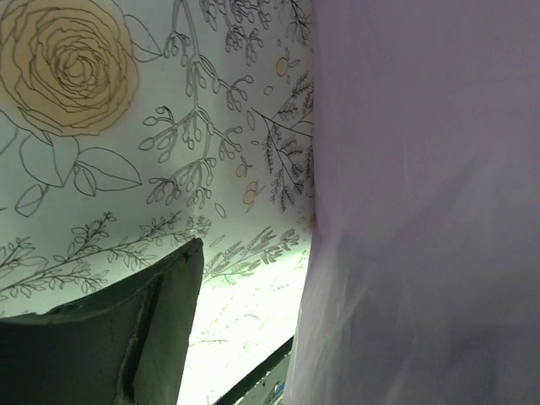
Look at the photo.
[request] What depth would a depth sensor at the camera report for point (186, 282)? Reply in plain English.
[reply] Point (186, 282) sits 121 mm from the camera.
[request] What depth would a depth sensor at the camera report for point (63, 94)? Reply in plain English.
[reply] Point (63, 94) sits 92 mm from the camera.
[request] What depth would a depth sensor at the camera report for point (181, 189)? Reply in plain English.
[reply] Point (181, 189) sits 142 mm from the camera.
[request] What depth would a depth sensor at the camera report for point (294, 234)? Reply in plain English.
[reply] Point (294, 234) sits 253 mm from the camera.
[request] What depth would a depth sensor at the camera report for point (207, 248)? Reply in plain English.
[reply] Point (207, 248) sits 173 mm from the camera.
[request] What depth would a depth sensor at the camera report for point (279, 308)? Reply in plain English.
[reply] Point (279, 308) sits 291 mm from the camera.
